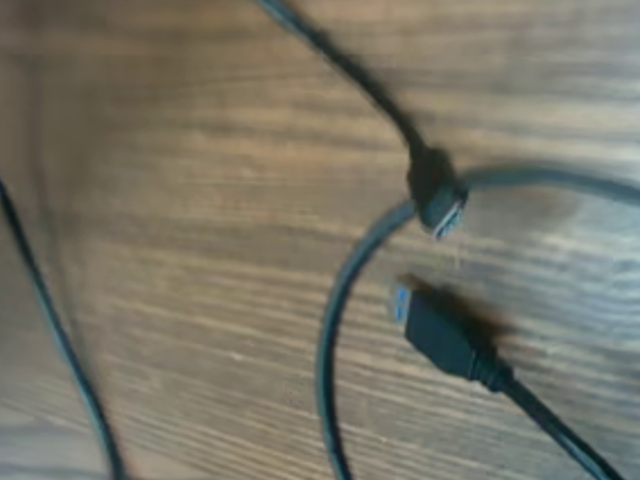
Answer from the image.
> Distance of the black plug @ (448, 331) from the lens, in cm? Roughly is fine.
20 cm
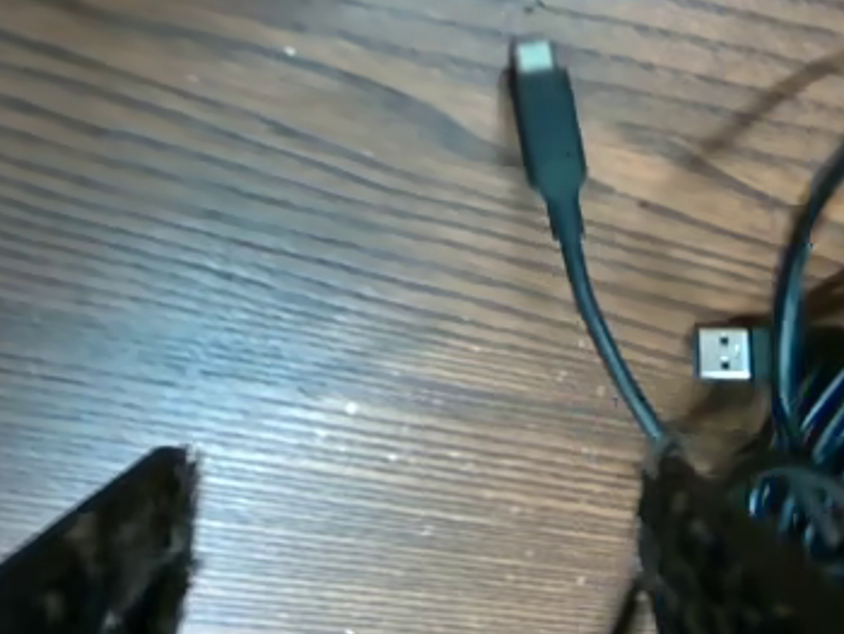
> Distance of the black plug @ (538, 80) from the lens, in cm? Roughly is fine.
16 cm
